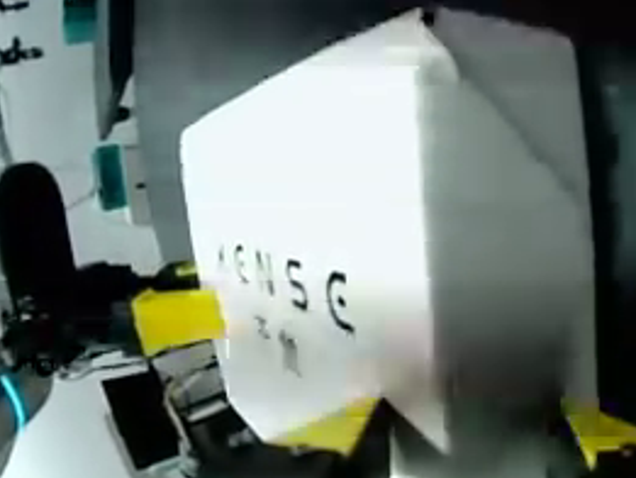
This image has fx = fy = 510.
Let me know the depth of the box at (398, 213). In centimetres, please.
In this image, the depth of the box at (398, 213) is roughly 9.2 cm.
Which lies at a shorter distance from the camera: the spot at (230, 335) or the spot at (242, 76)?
Of the spot at (230, 335) and the spot at (242, 76), the one in front from the camera's view is the spot at (230, 335).
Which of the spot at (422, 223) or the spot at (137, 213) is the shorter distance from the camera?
Between the spot at (137, 213) and the spot at (422, 223), the nearer to the camera turns out to be the spot at (422, 223).
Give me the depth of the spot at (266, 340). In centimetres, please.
The distance between the camera and the spot at (266, 340) comes out to 18.1 cm.
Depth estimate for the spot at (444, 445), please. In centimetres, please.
Along the camera's viewing axis, the spot at (444, 445) is 9.6 cm out.
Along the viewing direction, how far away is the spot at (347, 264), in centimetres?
The spot at (347, 264) appears at a camera distance of 11.4 cm.
